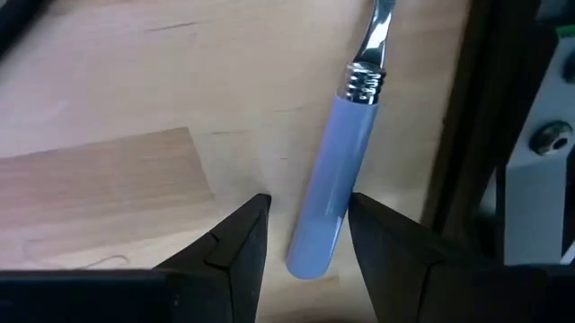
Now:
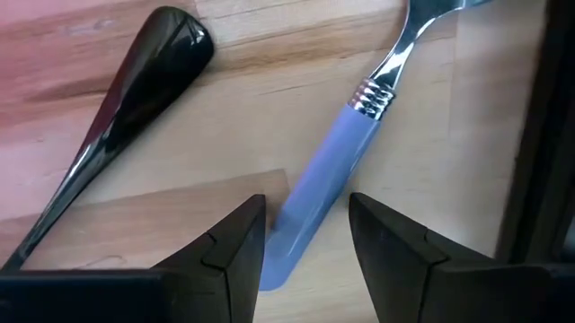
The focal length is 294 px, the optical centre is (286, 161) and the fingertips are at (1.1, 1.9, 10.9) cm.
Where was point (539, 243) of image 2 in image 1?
[459, 210]
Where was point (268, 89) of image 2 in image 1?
[154, 24]
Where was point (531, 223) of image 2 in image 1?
[453, 189]
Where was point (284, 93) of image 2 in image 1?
[177, 31]
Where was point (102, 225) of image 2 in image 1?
out of view
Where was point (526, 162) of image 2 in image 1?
[452, 123]
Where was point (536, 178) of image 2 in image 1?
[461, 140]
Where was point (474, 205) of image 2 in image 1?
[403, 171]
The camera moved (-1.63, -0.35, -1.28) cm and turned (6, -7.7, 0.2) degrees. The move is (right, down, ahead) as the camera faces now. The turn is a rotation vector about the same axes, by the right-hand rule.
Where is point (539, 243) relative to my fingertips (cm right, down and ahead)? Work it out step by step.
In image 1: (459, 210)
Lens distortion: small, but there's too little parallax to triangulate reliably
Depth ≈ 10.1 cm
Right of the camera = (x - centre x) * depth / focal length = (539 - 286) * 10.1 / 294 = 8.7 cm
Down from the camera = (y - centre y) * depth / focal length = (243 - 161) * 10.1 / 294 = 2.8 cm
Offset = (right, down, depth) - fingertips = (8.7, 2.8, 10.1) - (1.1, 1.9, 10.9) = (7.6, 0.9, -0.8) cm
Would the fingertips close on that exact spot? no
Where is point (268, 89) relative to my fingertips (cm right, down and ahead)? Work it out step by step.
In image 1: (154, 24)
Lens distortion: small
Corrected for the turn = (154, 24) rotated by (-6, 7.7, -0.2) degrees = (203, 66)
Disparity in x = 203 - 268 = -65 px
Pixels from centre = 203 - 286 = -83 px
Depth = (focal length * move right - pixels from centre * move ahead) / disparity = (294 * (-1.63) - (-83) * (-1.28)) / (-65) = (-479.22 - 106.24) / (-65) = -585.46 / (-65) = 9.0 cm
Right of the camera = (x - centre x) * depth / focal length = (268 - 286) * 9.0 / 294 = -0.6 cm
Down from the camera = (y - centre y) * depth / focal length = (89 - 161) * 9.0 / 294 = -2.2 cm
Offset = (right, down, depth) - fingertips = (-0.6, -2.2, 9.0) - (1.1, 1.9, 10.9) = (-1.7, -4.1, -1.9) cm
Would the fingertips close on that exact spot? no
